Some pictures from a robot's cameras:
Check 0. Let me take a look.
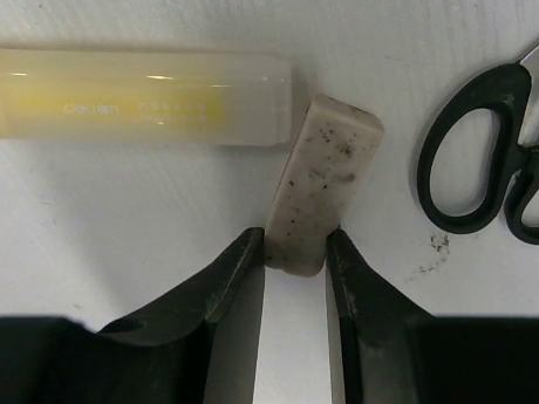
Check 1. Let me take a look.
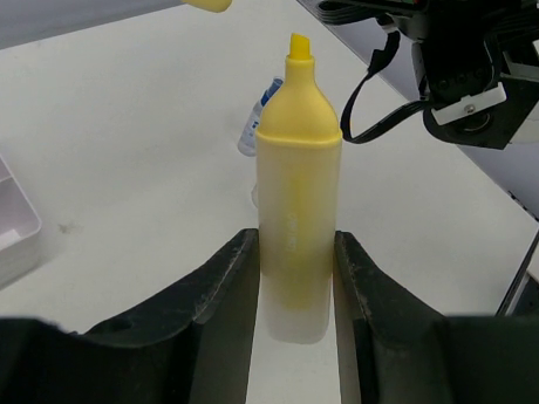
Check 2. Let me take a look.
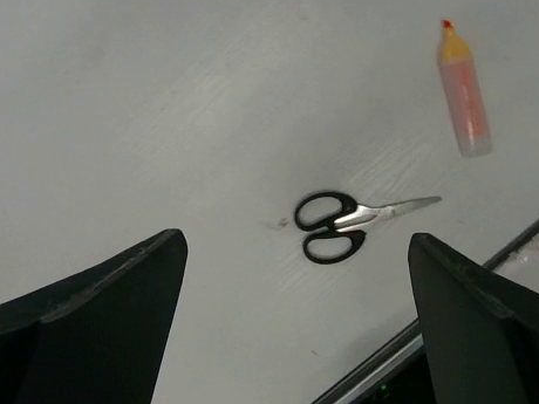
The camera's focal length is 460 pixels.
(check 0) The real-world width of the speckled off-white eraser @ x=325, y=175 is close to 0.8 inches.
